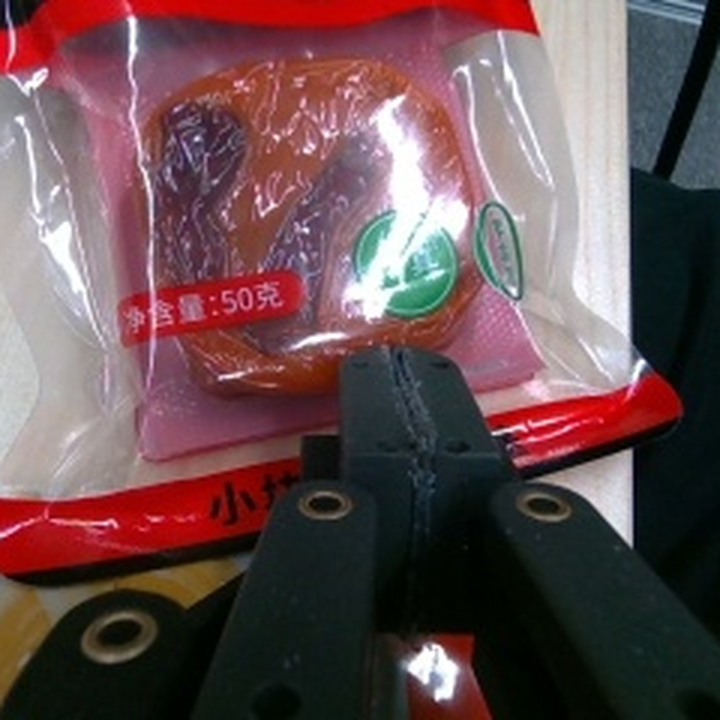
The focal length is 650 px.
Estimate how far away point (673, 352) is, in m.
0.210
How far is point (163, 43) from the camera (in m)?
0.097
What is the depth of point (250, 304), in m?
0.095
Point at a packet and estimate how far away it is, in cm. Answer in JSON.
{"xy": [271, 178], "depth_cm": 9.2}
